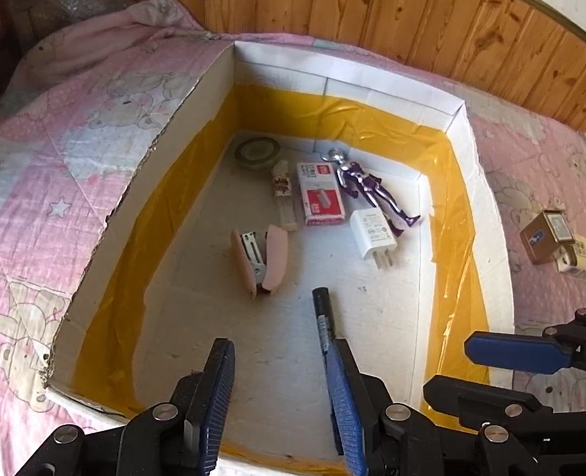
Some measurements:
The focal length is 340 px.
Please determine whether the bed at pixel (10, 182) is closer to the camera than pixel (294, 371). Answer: No
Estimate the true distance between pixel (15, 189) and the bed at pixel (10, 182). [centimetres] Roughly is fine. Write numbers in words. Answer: Two centimetres
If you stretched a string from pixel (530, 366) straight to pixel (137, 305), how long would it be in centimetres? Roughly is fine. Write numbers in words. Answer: Twenty-four centimetres
